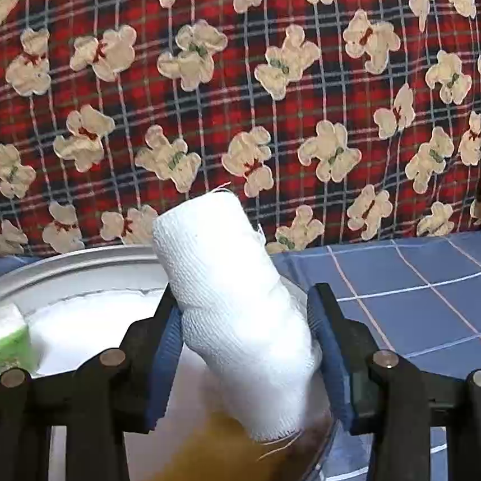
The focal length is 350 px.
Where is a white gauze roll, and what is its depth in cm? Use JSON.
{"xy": [236, 310], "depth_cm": 9.3}
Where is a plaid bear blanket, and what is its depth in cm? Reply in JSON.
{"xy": [186, 42], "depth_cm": 33.2}
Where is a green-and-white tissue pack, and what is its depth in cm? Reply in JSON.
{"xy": [0, 344], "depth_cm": 15.6}
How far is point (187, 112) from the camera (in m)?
0.364
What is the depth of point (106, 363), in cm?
7.3
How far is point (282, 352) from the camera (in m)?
0.091
